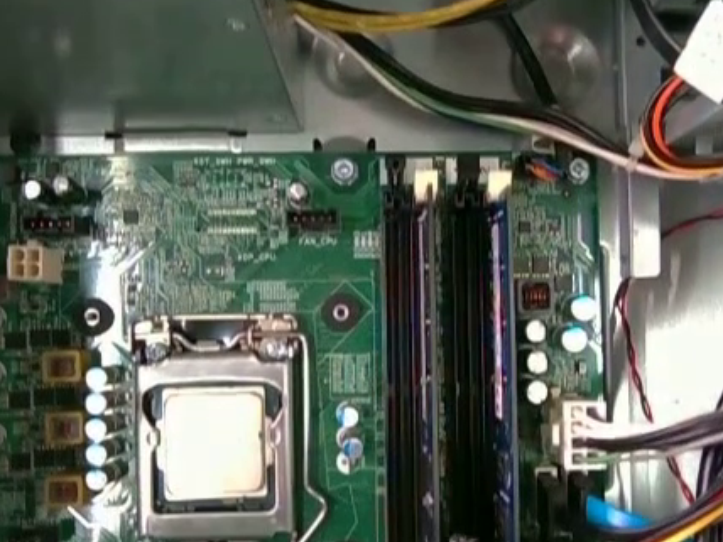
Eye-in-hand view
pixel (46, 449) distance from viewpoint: 202 mm
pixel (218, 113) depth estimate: 202 mm
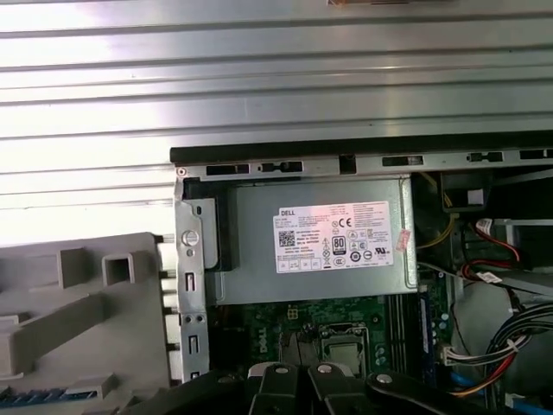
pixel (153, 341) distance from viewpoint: 368 mm
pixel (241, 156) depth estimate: 215 mm
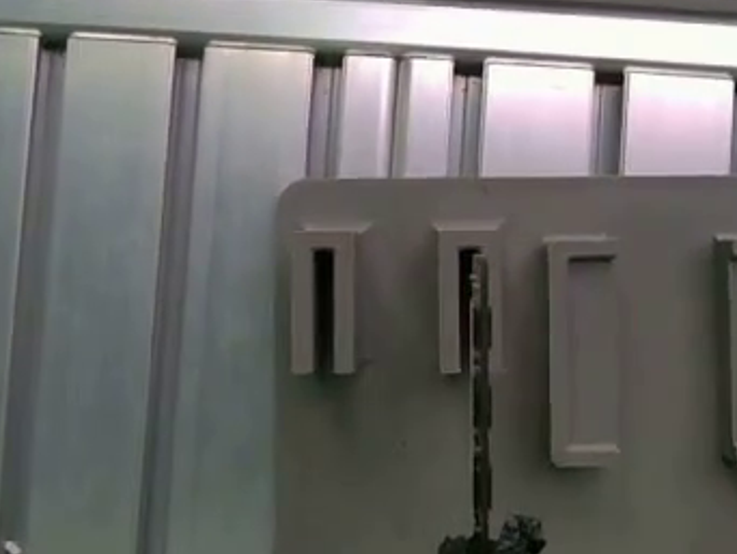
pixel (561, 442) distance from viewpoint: 219 mm
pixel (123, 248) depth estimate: 242 mm
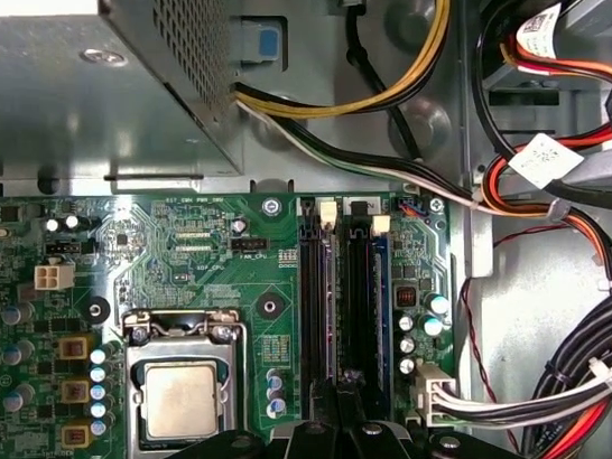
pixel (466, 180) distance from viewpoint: 205 mm
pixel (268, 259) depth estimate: 194 mm
